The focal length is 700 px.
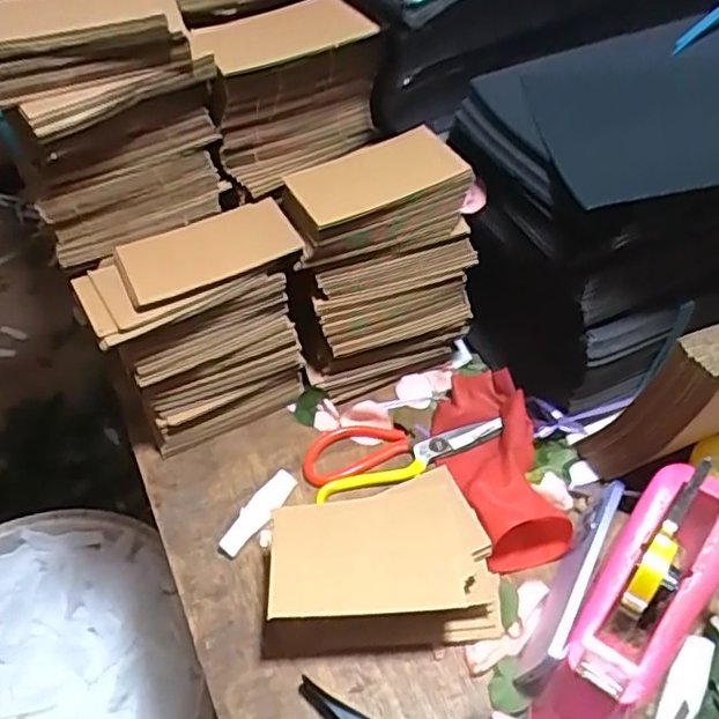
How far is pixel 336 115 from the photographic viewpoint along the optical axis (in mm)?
602

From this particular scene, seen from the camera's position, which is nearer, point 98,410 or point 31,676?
point 31,676

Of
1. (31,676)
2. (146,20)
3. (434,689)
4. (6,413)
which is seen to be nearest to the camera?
(146,20)

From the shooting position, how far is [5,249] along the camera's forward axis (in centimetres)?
223.5

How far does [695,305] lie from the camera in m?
0.585

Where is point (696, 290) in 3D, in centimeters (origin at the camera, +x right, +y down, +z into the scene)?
(27.7, -5.7, 57.6)

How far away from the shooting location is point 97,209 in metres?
0.568

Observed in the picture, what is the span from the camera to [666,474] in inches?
20.21

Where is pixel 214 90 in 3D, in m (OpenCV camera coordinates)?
(-0.111, -0.206, 0.538)

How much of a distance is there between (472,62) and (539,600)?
0.437 m

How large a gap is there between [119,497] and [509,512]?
3.925 ft

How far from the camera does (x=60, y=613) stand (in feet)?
3.359

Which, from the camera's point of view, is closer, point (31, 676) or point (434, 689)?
point (434, 689)

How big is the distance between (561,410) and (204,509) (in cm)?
33.3

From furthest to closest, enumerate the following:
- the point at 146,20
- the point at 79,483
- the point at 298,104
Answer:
1. the point at 79,483
2. the point at 298,104
3. the point at 146,20

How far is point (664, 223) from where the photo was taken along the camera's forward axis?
1.574 ft

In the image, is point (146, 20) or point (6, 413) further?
point (6, 413)

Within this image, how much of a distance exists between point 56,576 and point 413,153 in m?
0.867

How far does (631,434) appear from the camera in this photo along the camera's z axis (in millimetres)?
561

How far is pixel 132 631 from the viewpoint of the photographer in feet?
3.324

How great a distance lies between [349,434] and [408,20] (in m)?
0.361

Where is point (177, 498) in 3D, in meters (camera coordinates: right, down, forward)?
(-0.168, 0.129, 0.648)

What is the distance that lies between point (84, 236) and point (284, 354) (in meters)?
0.198
